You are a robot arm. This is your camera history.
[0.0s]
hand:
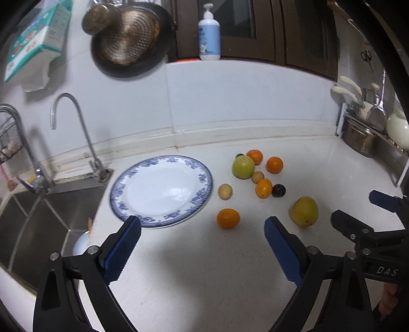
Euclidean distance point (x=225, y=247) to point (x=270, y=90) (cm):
45.6
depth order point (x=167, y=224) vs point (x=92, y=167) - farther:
point (x=92, y=167)
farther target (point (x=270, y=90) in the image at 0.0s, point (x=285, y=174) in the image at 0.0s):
point (x=270, y=90) in the image at 0.0s
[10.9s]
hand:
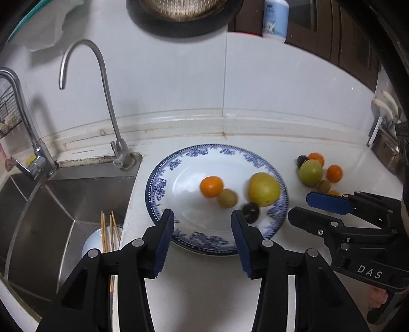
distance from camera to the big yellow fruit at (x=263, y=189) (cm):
19.3
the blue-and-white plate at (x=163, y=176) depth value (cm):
25.3
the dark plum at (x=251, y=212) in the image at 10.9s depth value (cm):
19.0
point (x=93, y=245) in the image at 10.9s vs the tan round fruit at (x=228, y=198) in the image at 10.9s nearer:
tan round fruit at (x=228, y=198) in the image at 10.9s
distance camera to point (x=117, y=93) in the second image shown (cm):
29.7
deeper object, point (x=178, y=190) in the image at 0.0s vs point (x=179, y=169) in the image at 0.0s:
point (x=179, y=169) in the image at 0.0s
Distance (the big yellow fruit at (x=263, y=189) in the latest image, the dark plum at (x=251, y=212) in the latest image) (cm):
3.4
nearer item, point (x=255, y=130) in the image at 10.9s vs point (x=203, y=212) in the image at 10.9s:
point (x=203, y=212) in the image at 10.9s
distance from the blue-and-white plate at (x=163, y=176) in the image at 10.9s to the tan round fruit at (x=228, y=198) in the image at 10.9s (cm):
11.1
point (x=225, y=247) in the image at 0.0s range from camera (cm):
20.5
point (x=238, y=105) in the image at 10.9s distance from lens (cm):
35.0
